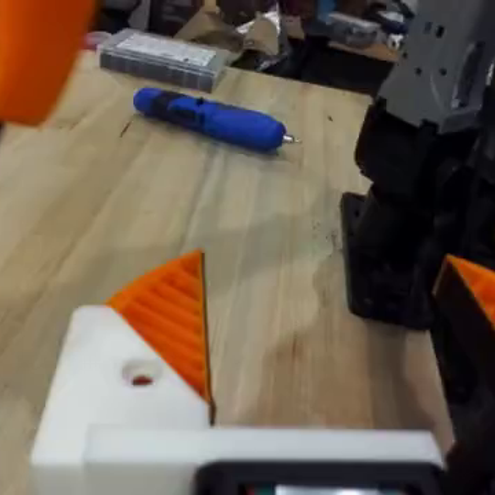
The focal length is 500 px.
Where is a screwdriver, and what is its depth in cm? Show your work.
Location: (239, 125)
Opposite edges: (134, 97), (296, 142)
Span in pixels = sqrt((296 - 134)^2 + (142 - 97)^2) = 168 px
Real span ≈ 22.6 cm
Distance from the camera = focal length * real span / span in pixels = 500 * 22.6 / 168 = 67.3 cm
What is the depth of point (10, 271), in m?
0.406
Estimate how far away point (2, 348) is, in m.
0.344
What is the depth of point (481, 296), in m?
0.176
